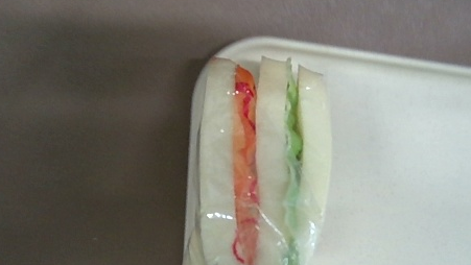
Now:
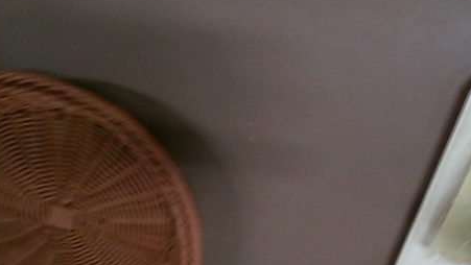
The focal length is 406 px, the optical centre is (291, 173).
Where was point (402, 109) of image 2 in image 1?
[104, 148]
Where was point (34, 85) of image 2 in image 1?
out of view
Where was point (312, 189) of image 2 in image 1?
out of view
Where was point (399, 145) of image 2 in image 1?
[123, 209]
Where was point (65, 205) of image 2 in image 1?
out of view
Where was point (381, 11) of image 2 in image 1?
out of view
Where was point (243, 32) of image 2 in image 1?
out of view
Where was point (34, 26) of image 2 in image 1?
out of view
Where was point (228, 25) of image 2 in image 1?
out of view
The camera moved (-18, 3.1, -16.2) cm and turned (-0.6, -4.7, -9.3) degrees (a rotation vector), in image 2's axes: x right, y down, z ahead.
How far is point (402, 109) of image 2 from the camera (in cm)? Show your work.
Match in image 1: (104, 148)
Lens distortion: small
With the camera's turn undone = (104, 148) rotated by (0.6, 4.7, 9.3) degrees = (149, 118)
Shift in x = 149 − 402 = -253 px
Pixels from centre = 149 − 291 = -142 px
Depth = (focal length × move right − pixels from centre × move ahead) ÷ shift = (406 × (-18) − (-142) × (-16.2)) ÷ (-253) = (-7308 − 2300.4) ÷ (-253) = -9608.4 ÷ (-253) = 38.0 cm
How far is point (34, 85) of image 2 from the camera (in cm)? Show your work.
Match in image 1: out of view, so can't triangulate
Depth by eye ≈ 32.1 cm
